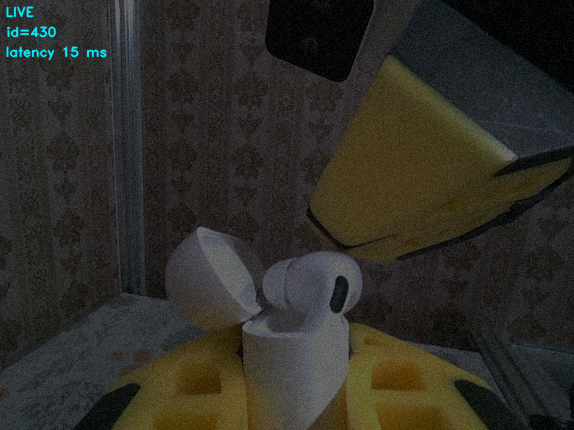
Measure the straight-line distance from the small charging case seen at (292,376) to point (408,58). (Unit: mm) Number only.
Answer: 68
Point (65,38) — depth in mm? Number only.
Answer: 567
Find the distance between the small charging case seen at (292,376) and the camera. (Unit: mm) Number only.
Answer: 59
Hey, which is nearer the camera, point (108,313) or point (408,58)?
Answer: point (408,58)
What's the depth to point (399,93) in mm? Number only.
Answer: 71
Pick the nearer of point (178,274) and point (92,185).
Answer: point (178,274)
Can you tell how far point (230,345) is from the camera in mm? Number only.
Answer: 74
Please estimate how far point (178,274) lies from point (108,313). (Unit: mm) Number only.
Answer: 687
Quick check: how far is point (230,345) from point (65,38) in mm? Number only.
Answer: 687
